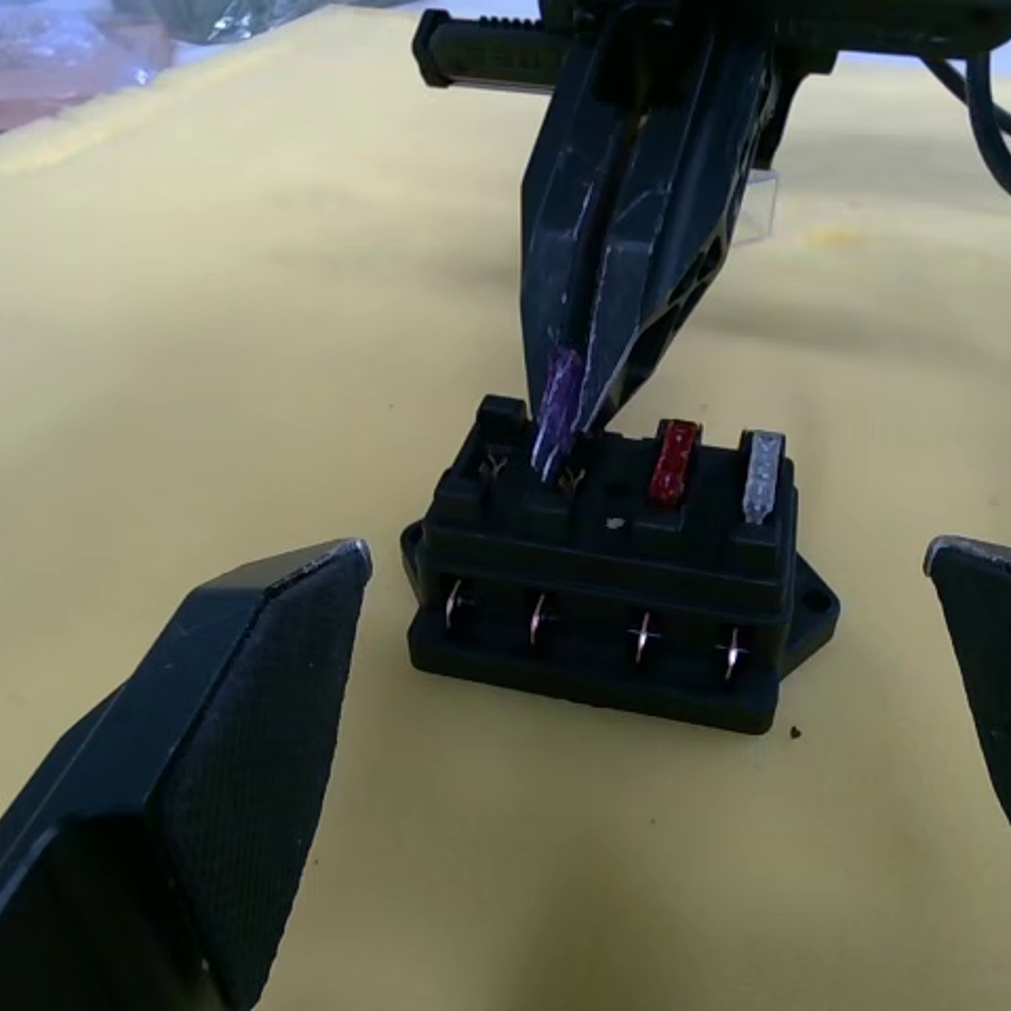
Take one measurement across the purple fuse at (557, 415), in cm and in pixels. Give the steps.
True size ≈ 2.1 cm
Edge pixels: (549, 477), (567, 346)
Size in the image = sqrt((567 - 549)^2 + (477 - 346)^2) = 132 px
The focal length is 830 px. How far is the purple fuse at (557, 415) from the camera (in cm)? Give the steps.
Depth = focal length * true size / size in the image = 830 * 2.1 / 132 = 13.2 cm
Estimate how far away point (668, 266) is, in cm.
12.2
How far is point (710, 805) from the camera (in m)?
0.13
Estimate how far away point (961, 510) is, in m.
0.18
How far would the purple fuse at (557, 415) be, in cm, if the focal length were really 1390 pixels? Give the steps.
Depth = focal length * true size / size in the image = 1390 * 2.1 / 132 = 22.1 cm
